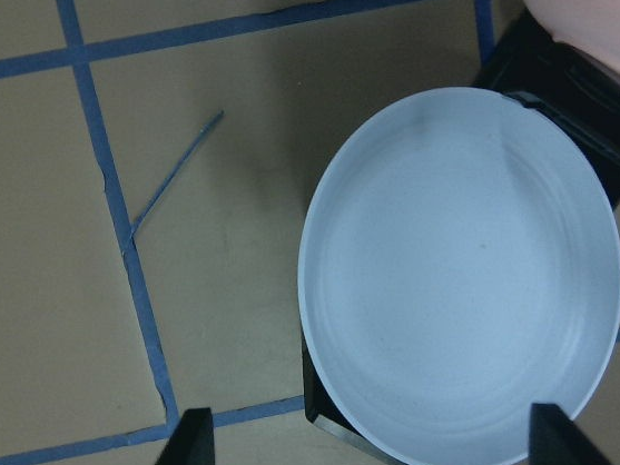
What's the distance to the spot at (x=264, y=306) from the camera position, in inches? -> Roughly 12.3 in from the viewpoint.
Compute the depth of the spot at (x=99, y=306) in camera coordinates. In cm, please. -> Its depth is about 30.9 cm.
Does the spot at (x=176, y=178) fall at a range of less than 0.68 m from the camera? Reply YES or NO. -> YES
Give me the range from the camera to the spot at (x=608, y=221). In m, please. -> Close to 0.258 m.
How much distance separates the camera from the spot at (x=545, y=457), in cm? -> It's roughly 13.3 cm from the lens.
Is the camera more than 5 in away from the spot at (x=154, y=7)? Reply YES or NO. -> YES
